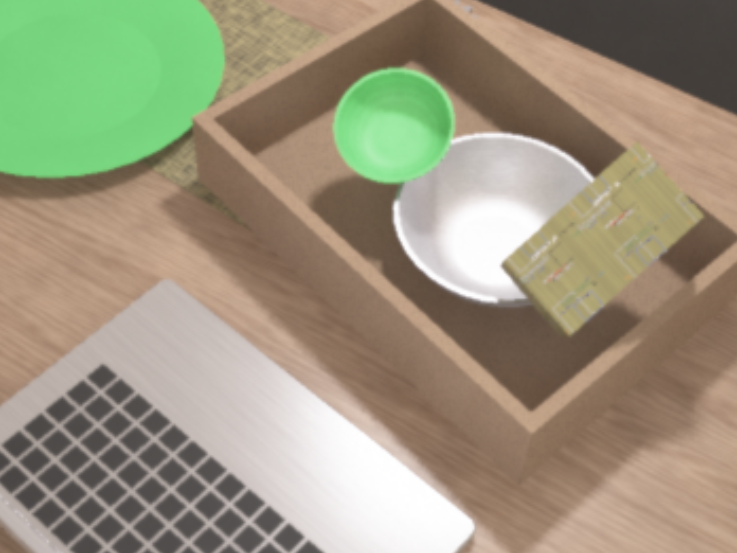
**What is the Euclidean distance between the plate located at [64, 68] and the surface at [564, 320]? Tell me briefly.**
Estimated: 0.53 m.

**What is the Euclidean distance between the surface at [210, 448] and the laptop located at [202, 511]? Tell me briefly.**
Estimated: 0.05 m.

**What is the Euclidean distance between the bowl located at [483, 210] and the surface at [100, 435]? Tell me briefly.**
Estimated: 0.36 m.

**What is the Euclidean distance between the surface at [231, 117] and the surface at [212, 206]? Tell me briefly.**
Estimated: 0.08 m.

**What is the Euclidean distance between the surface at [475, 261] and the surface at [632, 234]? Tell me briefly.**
Estimated: 0.17 m.

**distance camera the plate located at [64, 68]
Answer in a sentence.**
I'd say 1.17 m.

